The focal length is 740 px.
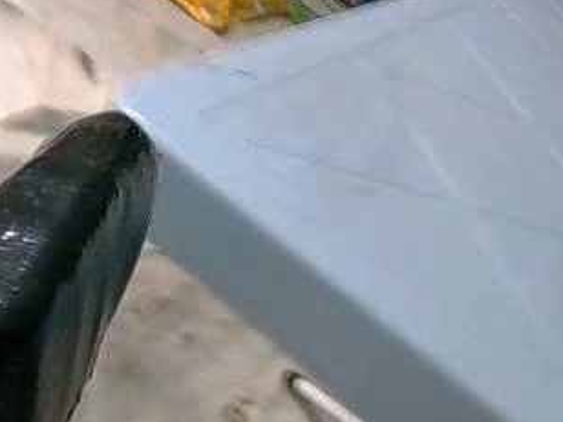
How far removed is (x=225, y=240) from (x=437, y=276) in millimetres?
80

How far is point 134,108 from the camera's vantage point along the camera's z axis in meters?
0.266

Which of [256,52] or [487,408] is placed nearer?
[487,408]

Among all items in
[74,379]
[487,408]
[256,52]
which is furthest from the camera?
[256,52]

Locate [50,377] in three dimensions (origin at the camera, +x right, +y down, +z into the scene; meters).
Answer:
(-0.021, 0.015, 0.067)

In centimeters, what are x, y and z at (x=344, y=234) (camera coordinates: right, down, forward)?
(2.3, 0.9, 26.7)

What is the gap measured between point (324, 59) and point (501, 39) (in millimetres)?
232

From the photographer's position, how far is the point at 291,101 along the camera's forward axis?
0.322 meters

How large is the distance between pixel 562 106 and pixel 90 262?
1.574 feet

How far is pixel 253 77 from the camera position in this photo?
0.321 meters

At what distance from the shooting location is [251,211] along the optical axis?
0.838ft

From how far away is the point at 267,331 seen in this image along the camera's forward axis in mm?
264

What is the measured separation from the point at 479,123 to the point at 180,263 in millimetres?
206

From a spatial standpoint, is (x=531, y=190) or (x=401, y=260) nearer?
(x=401, y=260)

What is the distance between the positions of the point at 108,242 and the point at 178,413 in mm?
993

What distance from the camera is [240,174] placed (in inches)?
10.50

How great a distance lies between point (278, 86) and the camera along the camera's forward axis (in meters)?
0.326

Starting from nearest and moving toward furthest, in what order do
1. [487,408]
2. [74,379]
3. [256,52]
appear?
[74,379] → [487,408] → [256,52]

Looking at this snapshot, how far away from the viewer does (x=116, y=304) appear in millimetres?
88

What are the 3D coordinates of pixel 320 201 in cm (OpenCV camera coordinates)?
(1.5, -0.3, 27.6)

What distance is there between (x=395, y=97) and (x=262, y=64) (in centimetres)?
8.1

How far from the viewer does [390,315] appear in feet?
0.807

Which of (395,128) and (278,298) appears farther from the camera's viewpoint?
(395,128)
